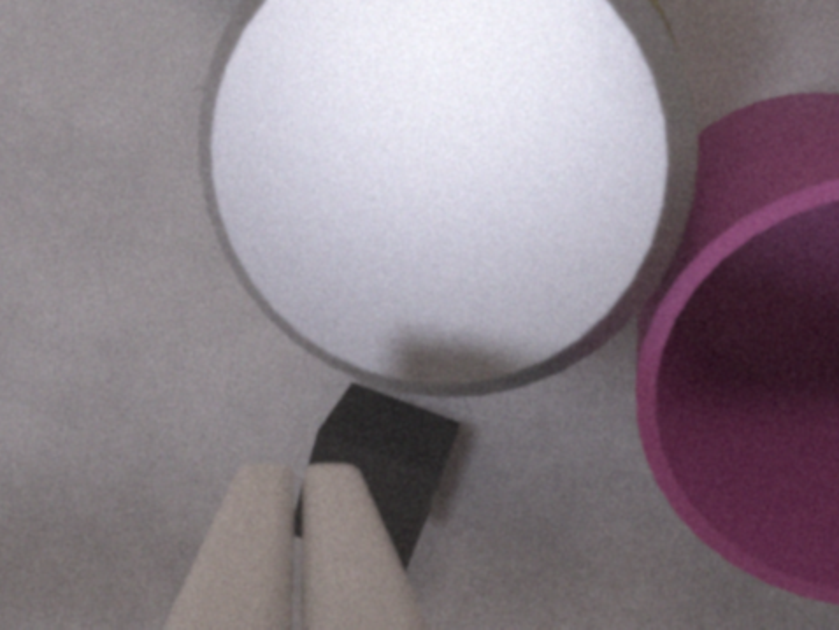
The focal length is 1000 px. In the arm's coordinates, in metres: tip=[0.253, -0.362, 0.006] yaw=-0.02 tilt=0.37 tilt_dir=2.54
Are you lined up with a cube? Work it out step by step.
Cube: pixel (387, 458)
Where the gripper would land: (383, 366)
Offset right in the picture ≈ -0.016 m
Offset up in the picture ≈ -0.057 m
Picture right, in the arm's axes = (cos(yaw), sin(yaw)) = (cos(-0.02), sin(-0.02)) = (1.000, -0.020)
Picture up, in the arm's axes = (-sin(yaw), cos(yaw)) = (0.020, 1.000)
Move = offset right * picture right + offset up * picture up = -0.016 * (1.000, -0.020) + (-0.057) * (0.020, 1.000) = (-0.017, -0.057) m
Target = tip + move = (0.253, -0.362) + (-0.017, -0.057) = (0.236, -0.419) m
Length of the move = sqrt((-0.017)^2 + (-0.057)^2) = 0.059 m
Lined up (within 0.02 m)? 0.059 >= 0.02, so no
